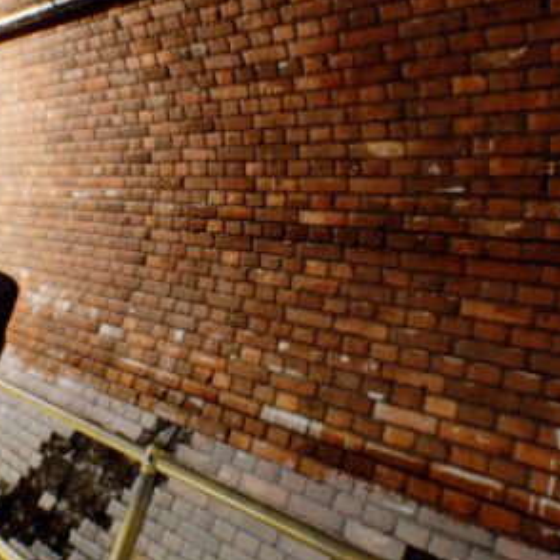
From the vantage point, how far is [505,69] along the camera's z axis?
108 inches

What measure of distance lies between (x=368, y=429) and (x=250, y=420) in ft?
2.27

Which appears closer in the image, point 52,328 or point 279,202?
point 279,202

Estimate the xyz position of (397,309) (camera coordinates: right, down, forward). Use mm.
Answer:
(552, 132, 3176)

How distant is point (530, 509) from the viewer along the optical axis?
2674 millimetres

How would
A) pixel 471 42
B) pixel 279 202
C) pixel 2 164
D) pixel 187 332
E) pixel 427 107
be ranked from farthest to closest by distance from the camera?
1. pixel 2 164
2. pixel 187 332
3. pixel 279 202
4. pixel 427 107
5. pixel 471 42

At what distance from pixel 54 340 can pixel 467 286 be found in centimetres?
313

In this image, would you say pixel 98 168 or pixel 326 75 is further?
pixel 98 168

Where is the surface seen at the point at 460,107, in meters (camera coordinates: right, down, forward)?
(0.80, -0.80, 2.91)

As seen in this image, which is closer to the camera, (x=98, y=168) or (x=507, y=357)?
(x=507, y=357)

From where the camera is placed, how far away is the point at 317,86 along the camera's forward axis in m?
3.27

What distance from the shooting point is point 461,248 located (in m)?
3.02

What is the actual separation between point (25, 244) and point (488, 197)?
13.0 ft

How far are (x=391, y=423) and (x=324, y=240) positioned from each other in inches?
39.7

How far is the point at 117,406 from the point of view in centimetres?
405

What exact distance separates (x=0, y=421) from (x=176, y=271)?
200cm

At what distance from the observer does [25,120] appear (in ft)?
16.4

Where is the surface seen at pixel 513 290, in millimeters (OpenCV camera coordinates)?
(994, 30, 2887)

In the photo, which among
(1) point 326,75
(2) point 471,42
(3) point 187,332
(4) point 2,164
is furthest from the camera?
(4) point 2,164

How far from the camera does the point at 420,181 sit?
3099 mm

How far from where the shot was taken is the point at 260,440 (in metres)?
3.40

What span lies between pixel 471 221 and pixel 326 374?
105 centimetres

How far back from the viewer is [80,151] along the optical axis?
15.3 feet
